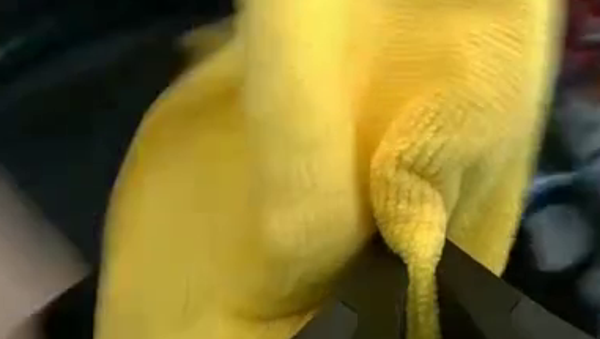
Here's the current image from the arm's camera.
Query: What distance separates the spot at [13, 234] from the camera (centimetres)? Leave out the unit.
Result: 26.2
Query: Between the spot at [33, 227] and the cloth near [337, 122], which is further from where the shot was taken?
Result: spot at [33, 227]
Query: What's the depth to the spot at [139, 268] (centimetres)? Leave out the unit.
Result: 12.0
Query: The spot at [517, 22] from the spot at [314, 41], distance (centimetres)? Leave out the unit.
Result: 4.0
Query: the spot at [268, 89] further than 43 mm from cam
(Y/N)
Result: Y.
